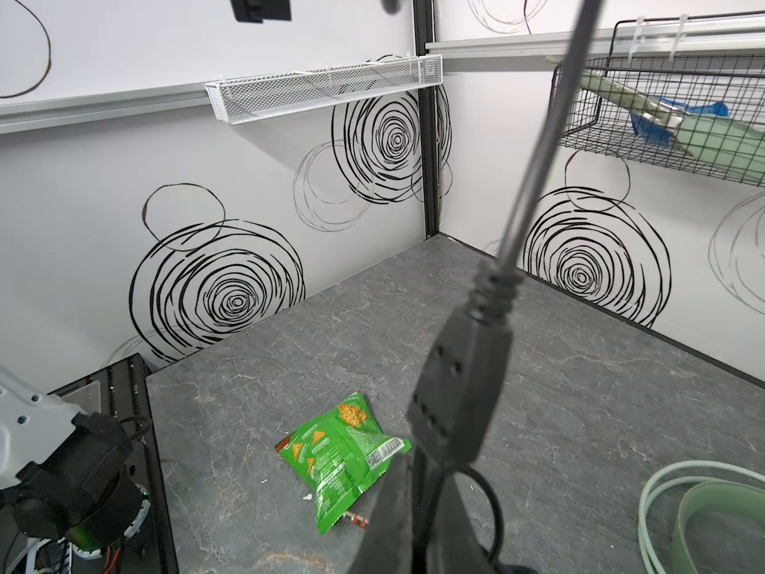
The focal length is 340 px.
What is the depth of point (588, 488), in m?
0.395
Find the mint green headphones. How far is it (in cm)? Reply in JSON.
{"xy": [757, 518], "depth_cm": 34.2}
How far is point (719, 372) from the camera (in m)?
0.512
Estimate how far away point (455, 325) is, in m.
0.070
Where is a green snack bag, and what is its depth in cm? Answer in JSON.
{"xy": [342, 455], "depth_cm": 39.2}
